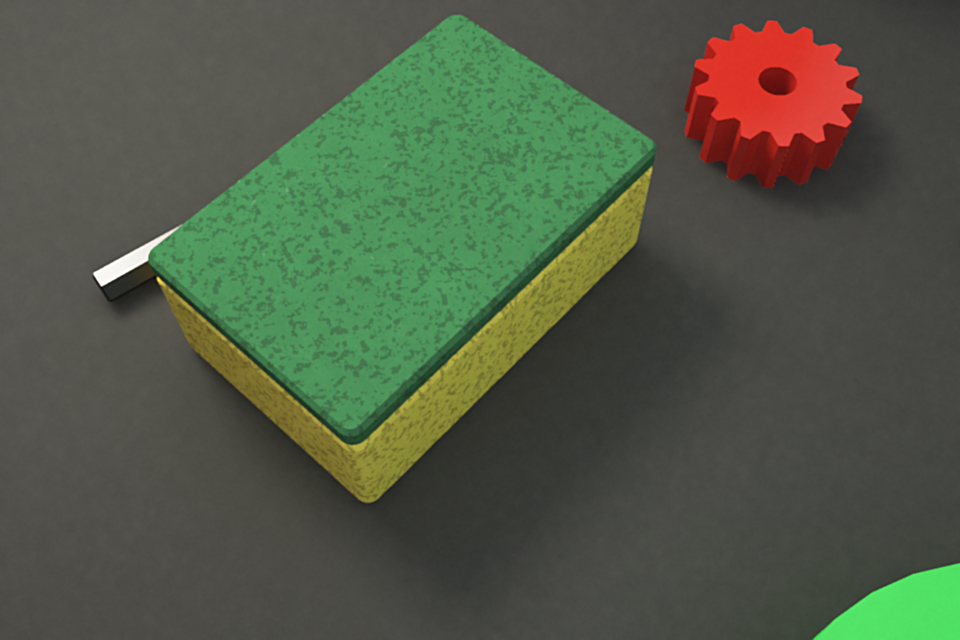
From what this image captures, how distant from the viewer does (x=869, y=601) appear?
0.189m

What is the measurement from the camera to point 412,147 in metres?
0.225

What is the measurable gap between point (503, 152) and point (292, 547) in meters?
0.093

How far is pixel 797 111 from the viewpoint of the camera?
0.843 ft

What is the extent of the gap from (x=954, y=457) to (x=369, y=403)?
0.420 feet

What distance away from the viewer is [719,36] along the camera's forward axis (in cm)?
29.2

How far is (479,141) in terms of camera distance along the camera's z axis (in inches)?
8.90

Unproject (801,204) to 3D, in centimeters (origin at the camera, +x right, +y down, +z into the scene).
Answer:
(8.0, -2.9, 26.3)

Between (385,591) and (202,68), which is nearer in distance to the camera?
(385,591)

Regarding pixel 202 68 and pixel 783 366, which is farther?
pixel 202 68

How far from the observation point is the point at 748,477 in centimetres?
22.7

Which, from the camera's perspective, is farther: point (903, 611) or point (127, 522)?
point (127, 522)

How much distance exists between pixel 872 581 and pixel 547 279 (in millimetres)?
90

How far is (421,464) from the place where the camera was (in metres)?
0.229

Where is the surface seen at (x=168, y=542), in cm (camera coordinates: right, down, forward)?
(-6.5, 4.6, 22.0)

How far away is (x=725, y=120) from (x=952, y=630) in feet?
0.415

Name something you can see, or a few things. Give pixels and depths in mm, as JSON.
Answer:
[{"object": "sponge", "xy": [407, 249], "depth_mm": 212}]

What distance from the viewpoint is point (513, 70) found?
236 mm
